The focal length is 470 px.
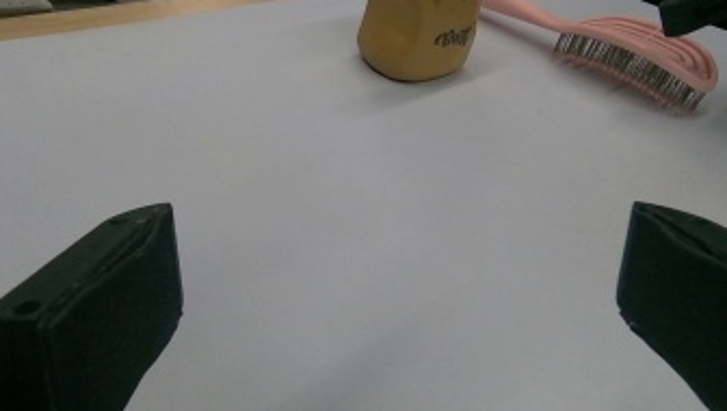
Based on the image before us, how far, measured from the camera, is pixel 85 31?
33.0cm

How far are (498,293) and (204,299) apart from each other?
0.393 ft

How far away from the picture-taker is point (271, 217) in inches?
8.52

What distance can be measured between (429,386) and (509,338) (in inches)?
1.58

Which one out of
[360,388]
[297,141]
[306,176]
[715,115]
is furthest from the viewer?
[715,115]

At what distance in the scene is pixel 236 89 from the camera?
29.7cm

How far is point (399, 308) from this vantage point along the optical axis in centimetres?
18.8

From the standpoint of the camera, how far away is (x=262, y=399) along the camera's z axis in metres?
0.15

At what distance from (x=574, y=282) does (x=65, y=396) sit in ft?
0.66

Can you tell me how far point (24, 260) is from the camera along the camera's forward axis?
18.0cm

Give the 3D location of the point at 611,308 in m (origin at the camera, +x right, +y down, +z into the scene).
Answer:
(0.104, 0.043, 0.202)

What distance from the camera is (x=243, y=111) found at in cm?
27.9

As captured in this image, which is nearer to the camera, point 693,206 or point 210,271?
point 210,271

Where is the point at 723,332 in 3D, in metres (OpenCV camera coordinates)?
(0.055, 0.019, 0.074)

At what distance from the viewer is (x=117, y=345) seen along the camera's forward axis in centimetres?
6.7

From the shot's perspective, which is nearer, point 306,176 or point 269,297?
point 269,297

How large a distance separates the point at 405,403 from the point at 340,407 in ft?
0.07

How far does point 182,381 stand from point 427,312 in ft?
0.30

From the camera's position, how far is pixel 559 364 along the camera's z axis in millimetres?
178

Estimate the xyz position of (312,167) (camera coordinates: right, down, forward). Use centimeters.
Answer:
(-2.7, -2.0, 24.8)

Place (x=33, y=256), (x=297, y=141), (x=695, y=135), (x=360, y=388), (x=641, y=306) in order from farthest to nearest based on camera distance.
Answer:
(x=695, y=135) → (x=297, y=141) → (x=33, y=256) → (x=360, y=388) → (x=641, y=306)

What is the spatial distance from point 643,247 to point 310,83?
0.26 metres

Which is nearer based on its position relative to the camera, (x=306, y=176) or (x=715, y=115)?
(x=306, y=176)
